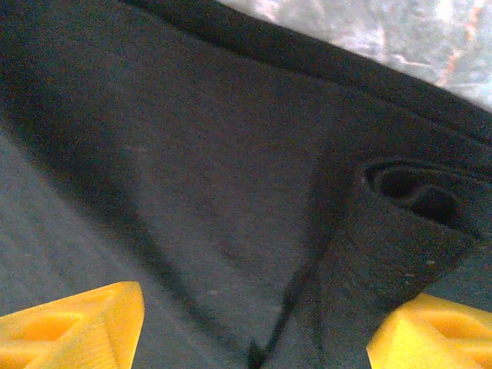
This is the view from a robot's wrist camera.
Prompt: From the fingertips, how far forward (along the gripper axis) is the black cloth @ <181, 164> in cm? Use a full sentence.
Response: Projected onto the approach axis, the distance from the fingertips to the black cloth @ <181, 164> comes to 3 cm.

Prompt: In the wrist camera's image, what's the vertical gap between the black cloth @ <181, 164> and the gripper's pointing direction in cm? Use a full sentence.
Response: In the gripper's frame, the black cloth @ <181, 164> sits relative to its pointing line, up or down, at 3 cm up.

